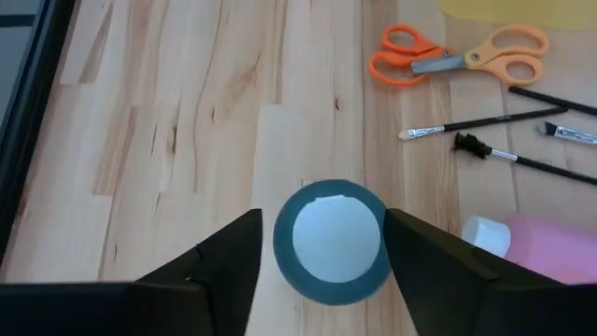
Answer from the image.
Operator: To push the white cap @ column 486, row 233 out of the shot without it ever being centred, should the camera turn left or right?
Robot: left
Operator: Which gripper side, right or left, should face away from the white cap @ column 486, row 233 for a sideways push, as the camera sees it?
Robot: left
